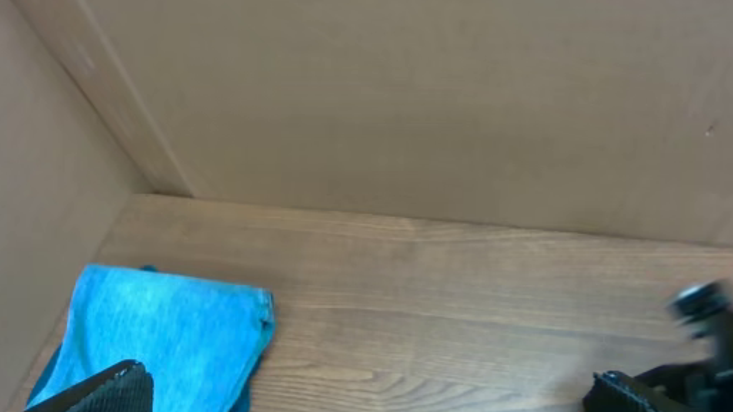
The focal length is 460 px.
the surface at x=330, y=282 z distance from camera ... 687 mm
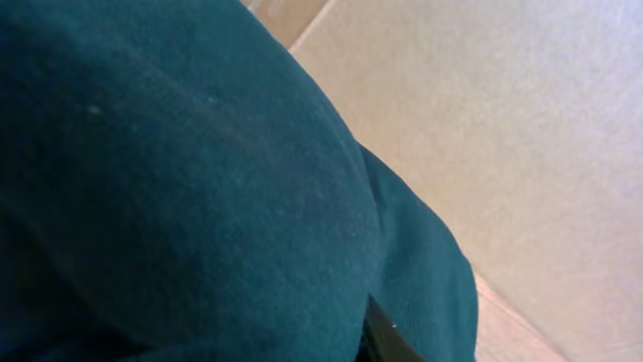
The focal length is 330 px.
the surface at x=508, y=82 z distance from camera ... 347 mm
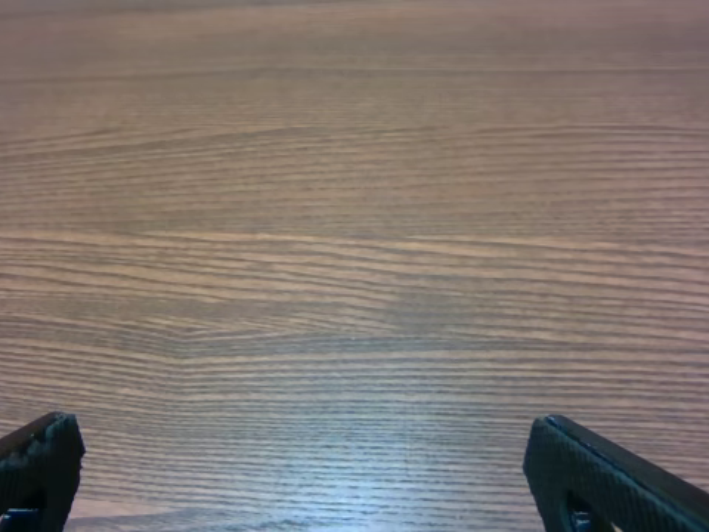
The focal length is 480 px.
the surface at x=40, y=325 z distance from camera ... 255 mm
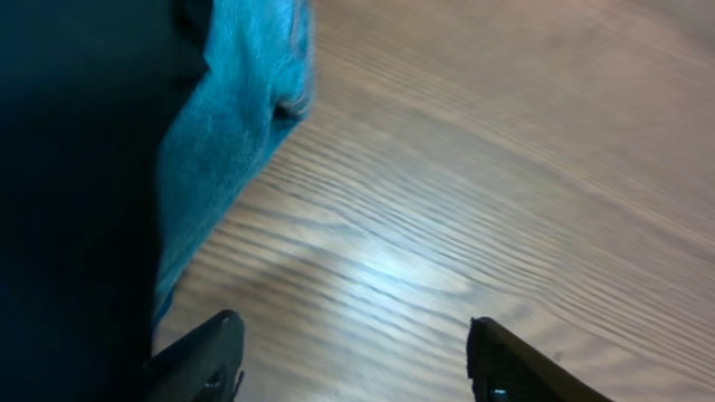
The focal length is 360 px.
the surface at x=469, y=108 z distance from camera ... 232 mm
